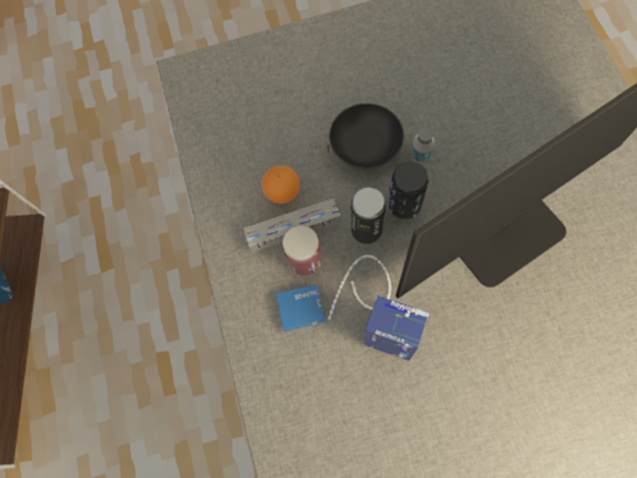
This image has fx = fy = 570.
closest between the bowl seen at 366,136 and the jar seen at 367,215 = the jar
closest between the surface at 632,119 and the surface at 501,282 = the surface at 632,119
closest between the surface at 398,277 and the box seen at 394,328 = the box seen at 394,328
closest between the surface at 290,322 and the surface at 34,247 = the surface at 290,322
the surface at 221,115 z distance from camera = 1338 millimeters
